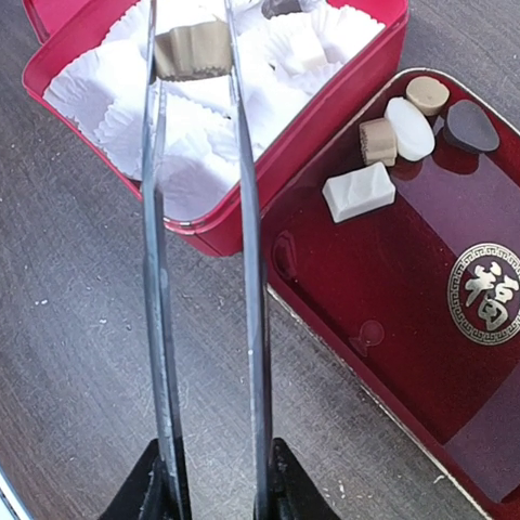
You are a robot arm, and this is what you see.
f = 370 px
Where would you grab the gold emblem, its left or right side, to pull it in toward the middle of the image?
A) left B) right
A)
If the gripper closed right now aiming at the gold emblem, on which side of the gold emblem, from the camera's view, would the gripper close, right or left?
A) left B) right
A)
